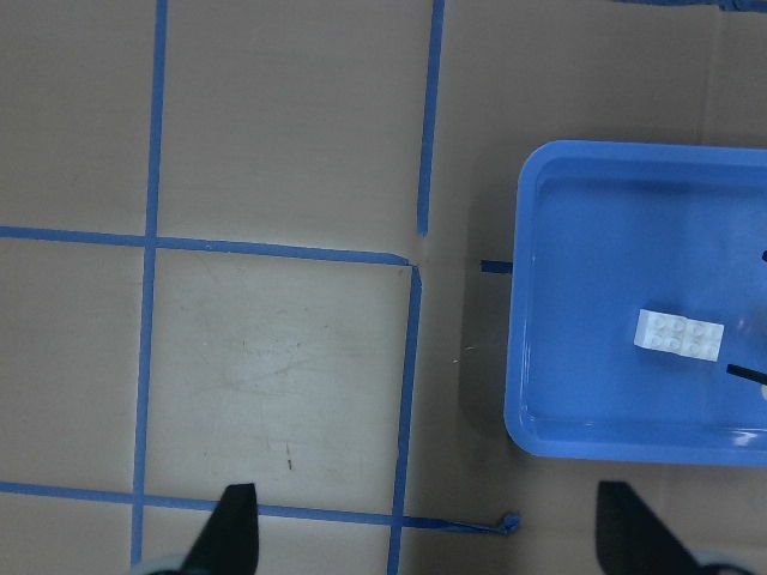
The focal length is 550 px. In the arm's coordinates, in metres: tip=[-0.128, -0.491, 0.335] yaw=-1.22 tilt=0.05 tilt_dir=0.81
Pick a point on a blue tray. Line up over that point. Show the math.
Blue tray: pixel (629, 227)
Spot straight below the gripper: (408, 329)
Error right in the image ≈ 0.194 m
Error up in the image ≈ 0.090 m
Image right, in the arm's axes = (cos(yaw), sin(yaw)) = (cos(-1.22), sin(-1.22)) = (0.344, -0.939)
Image up, in the arm's axes = (-sin(yaw), cos(yaw)) = (0.939, 0.344)
Move = error right · image right + error up · image up = 0.194 · (0.344, -0.939) + 0.090 · (0.939, 0.344) = (0.151, -0.151) m
Target = tip + move = (-0.128, -0.491) + (0.151, -0.151) = (0.023, -0.642) m
Distance to move = √(0.151² + (-0.151)²) = 0.214 m
Lined up before the move (within 0.02 m)? 0.214 ≥ 0.02, so no
